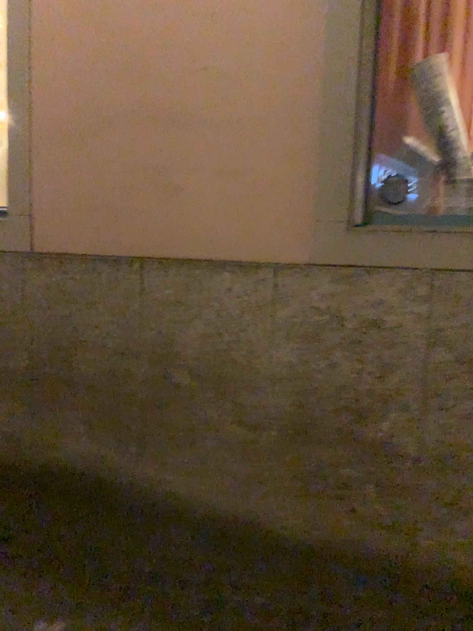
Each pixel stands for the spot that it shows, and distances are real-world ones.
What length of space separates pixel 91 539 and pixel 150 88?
1959 millimetres

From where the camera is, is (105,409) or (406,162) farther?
(105,409)

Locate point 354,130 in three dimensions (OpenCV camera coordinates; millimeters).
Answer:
(491, -732, 2158)

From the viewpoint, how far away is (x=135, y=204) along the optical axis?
2.38 meters

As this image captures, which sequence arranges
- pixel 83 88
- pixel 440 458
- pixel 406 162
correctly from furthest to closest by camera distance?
pixel 83 88
pixel 406 162
pixel 440 458

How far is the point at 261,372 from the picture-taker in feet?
7.40

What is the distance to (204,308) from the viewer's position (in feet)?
7.56

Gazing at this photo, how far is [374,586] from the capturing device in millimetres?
2090

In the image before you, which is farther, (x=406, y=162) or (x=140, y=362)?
(x=140, y=362)

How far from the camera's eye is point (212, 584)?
2.02 metres

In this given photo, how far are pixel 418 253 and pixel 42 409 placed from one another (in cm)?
188

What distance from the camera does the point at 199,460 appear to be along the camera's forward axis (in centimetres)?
236

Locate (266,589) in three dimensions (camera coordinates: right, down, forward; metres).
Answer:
(0.12, 1.08, 2.02)

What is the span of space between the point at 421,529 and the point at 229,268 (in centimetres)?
133

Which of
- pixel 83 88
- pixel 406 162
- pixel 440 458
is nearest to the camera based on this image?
pixel 440 458

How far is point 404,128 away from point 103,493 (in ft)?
7.03

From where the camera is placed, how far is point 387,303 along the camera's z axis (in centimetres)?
210

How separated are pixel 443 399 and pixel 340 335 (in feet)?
1.53

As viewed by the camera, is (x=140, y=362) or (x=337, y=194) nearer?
(x=337, y=194)

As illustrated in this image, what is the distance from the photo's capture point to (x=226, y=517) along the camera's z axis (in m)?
2.34

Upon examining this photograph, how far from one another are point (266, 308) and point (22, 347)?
4.07 feet

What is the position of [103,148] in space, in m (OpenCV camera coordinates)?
(-0.60, -0.74, 2.40)

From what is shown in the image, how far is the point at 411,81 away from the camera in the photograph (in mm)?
2383
